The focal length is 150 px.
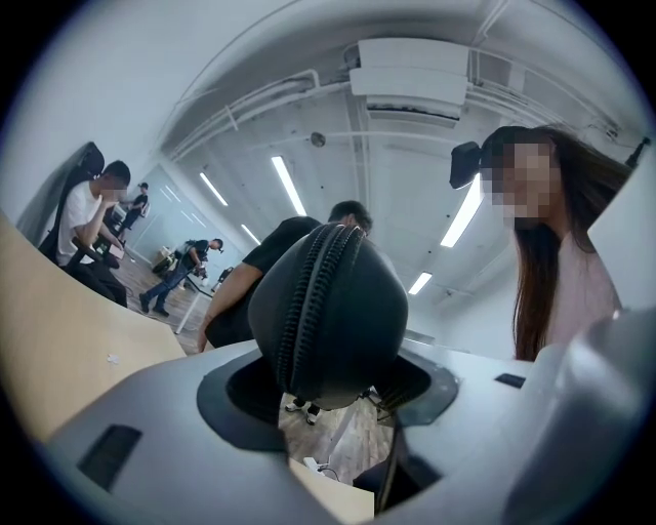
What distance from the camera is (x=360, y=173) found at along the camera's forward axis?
234.8 cm

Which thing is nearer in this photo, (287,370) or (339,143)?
(287,370)

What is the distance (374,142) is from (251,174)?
2996 mm

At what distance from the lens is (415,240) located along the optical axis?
2790 mm

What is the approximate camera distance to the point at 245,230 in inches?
216.49

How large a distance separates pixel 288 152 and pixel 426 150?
2.356 meters

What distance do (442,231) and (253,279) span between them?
297.2 centimetres

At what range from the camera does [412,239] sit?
280.5cm

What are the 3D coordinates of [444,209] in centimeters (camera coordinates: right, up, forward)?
(181.7, 78.8, 208.1)

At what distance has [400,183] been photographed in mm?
2147

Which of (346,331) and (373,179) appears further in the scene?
(373,179)

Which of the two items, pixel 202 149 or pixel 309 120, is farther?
pixel 202 149

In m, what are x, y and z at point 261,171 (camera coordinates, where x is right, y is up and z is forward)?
(-1.582, 2.019, 3.127)

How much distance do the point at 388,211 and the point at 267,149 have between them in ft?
8.854

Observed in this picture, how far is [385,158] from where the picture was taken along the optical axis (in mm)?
1968

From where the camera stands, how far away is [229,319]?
408 mm

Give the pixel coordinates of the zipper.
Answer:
[306, 309]

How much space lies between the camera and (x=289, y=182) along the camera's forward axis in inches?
87.18
